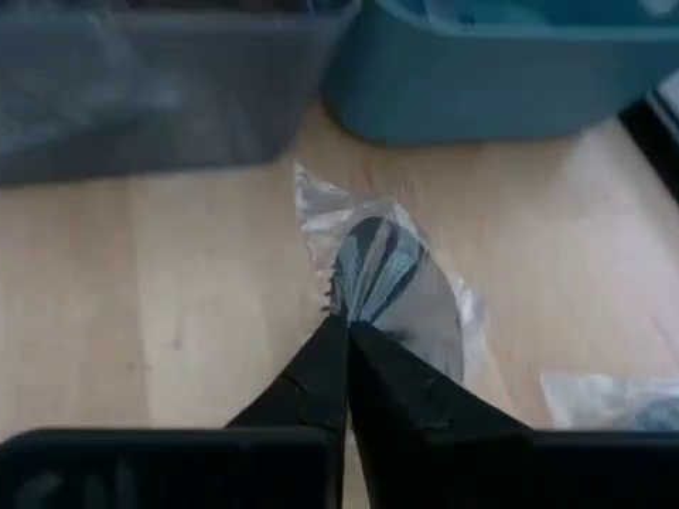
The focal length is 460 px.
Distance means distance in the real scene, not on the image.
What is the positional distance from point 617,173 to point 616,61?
8.8cm

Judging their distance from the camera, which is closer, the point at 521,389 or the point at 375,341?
the point at 375,341

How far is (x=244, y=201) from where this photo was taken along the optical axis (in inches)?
8.05

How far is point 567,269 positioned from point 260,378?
0.16m

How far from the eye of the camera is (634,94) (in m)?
0.25

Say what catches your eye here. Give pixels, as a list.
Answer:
- dark grey round puff [388,276]

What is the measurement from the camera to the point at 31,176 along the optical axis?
0.567ft

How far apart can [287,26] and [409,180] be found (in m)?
0.11

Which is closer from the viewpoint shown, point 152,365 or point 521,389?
point 152,365

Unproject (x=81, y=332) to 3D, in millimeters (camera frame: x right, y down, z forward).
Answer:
(-95, 29, 159)

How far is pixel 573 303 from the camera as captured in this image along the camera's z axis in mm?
230

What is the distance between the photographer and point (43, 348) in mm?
153

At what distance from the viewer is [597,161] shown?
284 mm

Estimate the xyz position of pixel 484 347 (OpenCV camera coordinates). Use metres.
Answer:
(0.062, 0.040, 0.204)

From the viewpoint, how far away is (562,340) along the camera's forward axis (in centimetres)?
21.8

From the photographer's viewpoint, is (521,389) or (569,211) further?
(569,211)

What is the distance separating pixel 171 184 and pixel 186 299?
2.19 inches

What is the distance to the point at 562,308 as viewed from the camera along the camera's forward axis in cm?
22.6
